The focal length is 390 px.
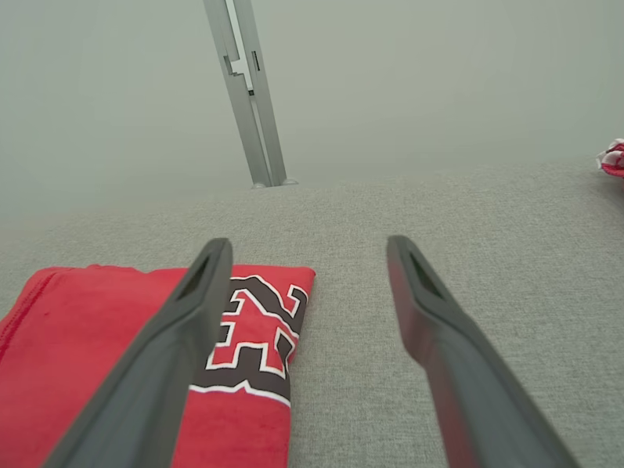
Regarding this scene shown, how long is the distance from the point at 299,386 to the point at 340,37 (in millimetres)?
624

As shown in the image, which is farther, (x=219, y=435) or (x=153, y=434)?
(x=219, y=435)

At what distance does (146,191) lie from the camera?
867 millimetres

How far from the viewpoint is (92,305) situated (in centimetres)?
26.0

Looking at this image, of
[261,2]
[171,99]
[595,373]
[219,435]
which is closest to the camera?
[219,435]

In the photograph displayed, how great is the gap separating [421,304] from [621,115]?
862mm

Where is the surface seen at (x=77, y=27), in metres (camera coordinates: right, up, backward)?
(-0.447, 0.395, -0.687)

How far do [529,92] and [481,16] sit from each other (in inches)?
6.58

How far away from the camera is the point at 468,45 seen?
66.4 centimetres

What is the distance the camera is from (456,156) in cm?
77.3

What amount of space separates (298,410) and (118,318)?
0.427ft

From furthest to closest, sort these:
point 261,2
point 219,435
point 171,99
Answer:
point 171,99 → point 261,2 → point 219,435

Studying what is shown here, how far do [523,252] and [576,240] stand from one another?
0.147 ft

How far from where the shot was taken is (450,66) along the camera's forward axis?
2.243ft

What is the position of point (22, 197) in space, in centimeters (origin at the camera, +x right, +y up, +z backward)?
(-71.9, 9.0, -90.6)

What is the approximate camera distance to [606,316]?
9.51 inches

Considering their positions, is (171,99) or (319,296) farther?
(171,99)

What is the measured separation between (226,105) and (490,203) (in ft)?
1.831

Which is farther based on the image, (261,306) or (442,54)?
(442,54)

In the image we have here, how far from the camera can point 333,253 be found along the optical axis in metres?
0.334

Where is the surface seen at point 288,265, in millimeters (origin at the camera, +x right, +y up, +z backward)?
(-20, -27, -326)

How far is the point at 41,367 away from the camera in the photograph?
0.736 feet

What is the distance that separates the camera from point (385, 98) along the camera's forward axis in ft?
2.367
